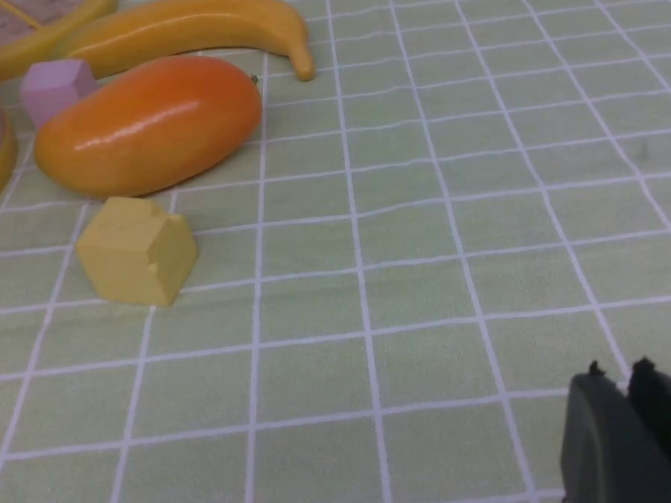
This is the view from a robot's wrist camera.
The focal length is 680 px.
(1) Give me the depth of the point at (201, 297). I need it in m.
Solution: ~0.314 m
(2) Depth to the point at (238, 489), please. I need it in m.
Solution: ~0.241 m
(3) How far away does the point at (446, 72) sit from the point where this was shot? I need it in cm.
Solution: ~43.9 cm
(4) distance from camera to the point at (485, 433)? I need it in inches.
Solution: ~9.7 in
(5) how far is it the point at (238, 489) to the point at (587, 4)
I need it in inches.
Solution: ~16.5 in
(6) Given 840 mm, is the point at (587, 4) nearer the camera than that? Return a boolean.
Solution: true
